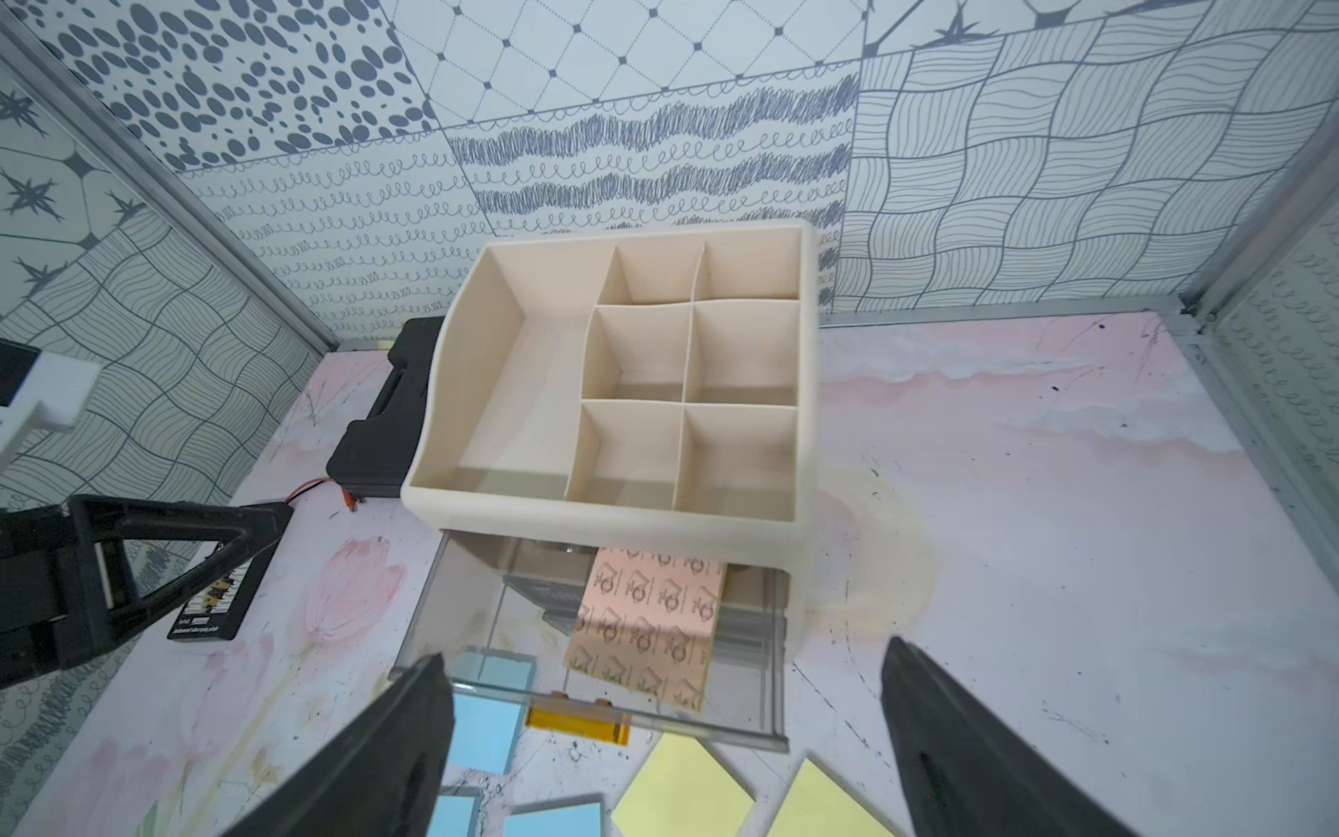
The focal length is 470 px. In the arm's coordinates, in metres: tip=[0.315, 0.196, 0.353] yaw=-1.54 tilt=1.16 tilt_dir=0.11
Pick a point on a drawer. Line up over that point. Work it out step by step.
Drawer: pixel (645, 628)
Where the gripper would land: (748, 787)
Error right in the image ≈ -0.040 m
Error up in the image ≈ 0.056 m
Image right, in the arm's axes = (cos(yaw), sin(yaw)) = (cos(-1.54), sin(-1.54)) = (0.031, -1.000)
Image up, in the arm's axes = (-sin(yaw), cos(yaw)) = (1.000, 0.031)
Move = error right × image right + error up × image up = -0.040 × (0.031, -1.000) + 0.056 × (1.000, 0.031) = (0.055, 0.042) m
New position = tip + move = (0.315, 0.196) + (0.055, 0.042) = (0.370, 0.238) m
Length of the move = √(0.055² + 0.042²) = 0.069 m
Already lined up (within 0.02 m)? 0.069 ≥ 0.02, so no
